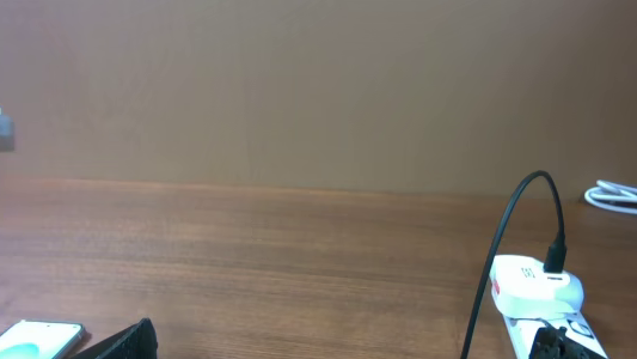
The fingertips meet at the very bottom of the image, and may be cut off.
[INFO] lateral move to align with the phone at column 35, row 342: Left 10.5 in.
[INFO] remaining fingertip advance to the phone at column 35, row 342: 6.9 in.
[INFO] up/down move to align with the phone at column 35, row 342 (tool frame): Down 6.9 in.
